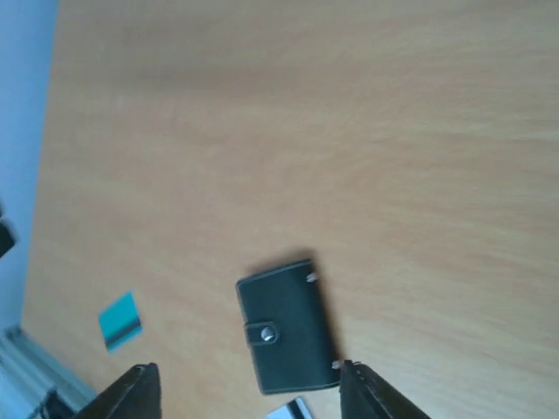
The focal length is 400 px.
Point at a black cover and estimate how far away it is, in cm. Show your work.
Location: (281, 298)
Opposite edges: (272, 270), (302, 390)
Size in the image = √((302 - 272)² + (390 - 270)²) = 124 px
True size ≈ 10.3 cm
Depth = focal length × true size / size in the image = 400 × 10.3 / 124 = 33.2 cm
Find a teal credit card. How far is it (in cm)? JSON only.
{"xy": [120, 321], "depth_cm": 51.9}
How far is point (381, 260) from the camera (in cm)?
31.0
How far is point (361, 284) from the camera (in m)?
0.32
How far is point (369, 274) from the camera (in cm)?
31.5
